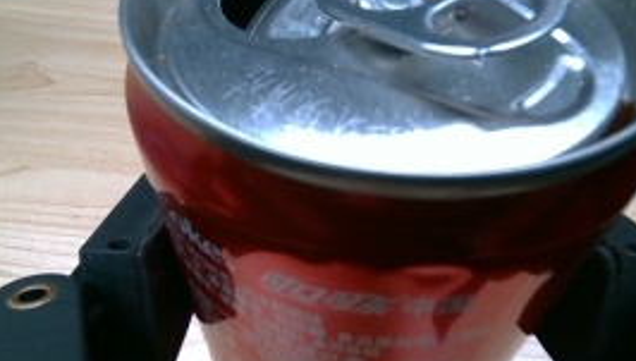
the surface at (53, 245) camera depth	21 centimeters
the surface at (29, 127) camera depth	25 centimeters
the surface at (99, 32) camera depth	31 centimeters
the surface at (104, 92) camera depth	27 centimeters
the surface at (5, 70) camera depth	28 centimeters
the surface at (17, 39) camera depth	31 centimeters
